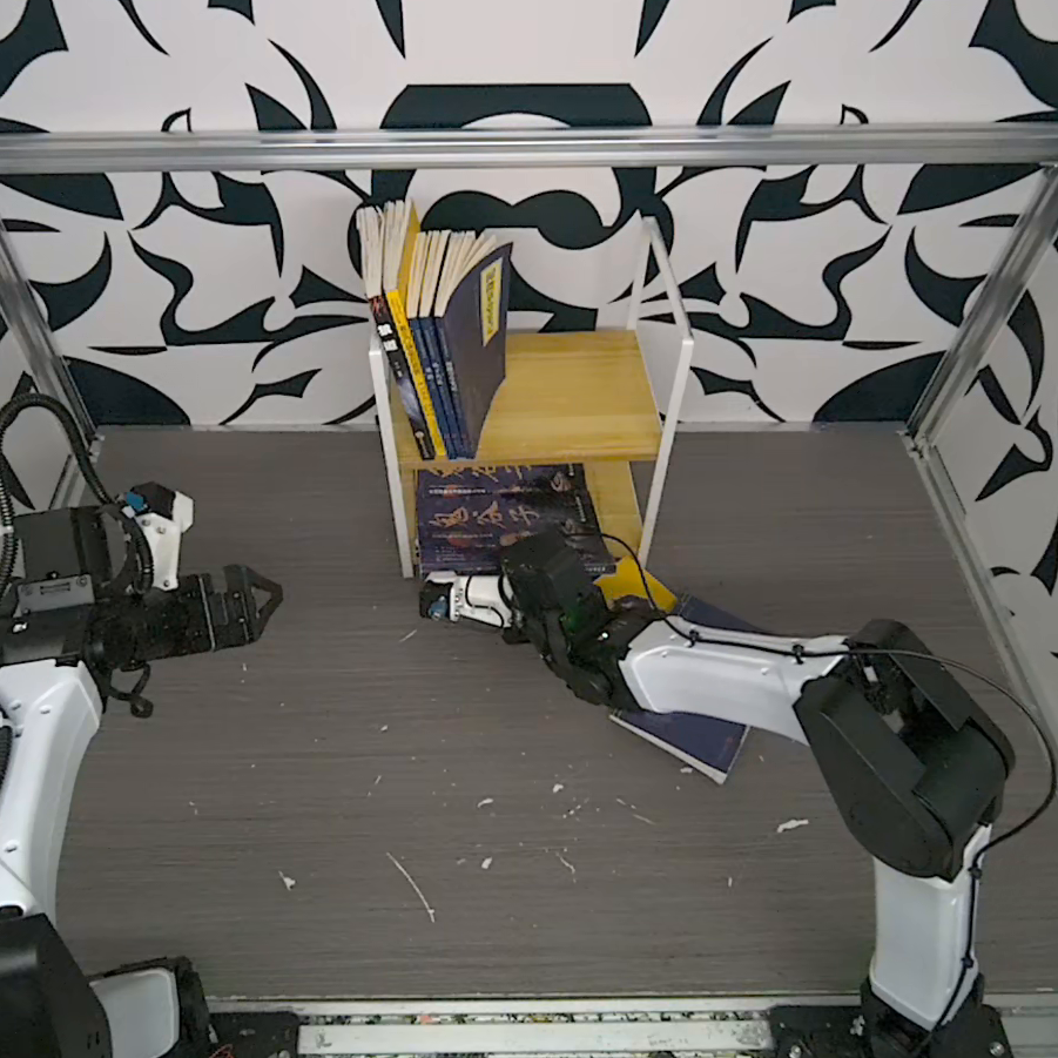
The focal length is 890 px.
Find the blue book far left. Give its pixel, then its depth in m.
(442, 281), 0.822 m
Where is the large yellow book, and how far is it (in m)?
(398, 298), 0.778 m
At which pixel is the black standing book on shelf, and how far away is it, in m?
(377, 265), 0.792 m
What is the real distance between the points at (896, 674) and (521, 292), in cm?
70.8
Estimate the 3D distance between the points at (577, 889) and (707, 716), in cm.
30.2
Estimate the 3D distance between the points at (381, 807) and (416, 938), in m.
0.132
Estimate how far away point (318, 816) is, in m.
0.895
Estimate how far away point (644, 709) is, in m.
0.699
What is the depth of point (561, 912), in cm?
84.0
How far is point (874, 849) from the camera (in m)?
0.543
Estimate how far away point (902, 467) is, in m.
1.237
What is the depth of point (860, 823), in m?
0.538
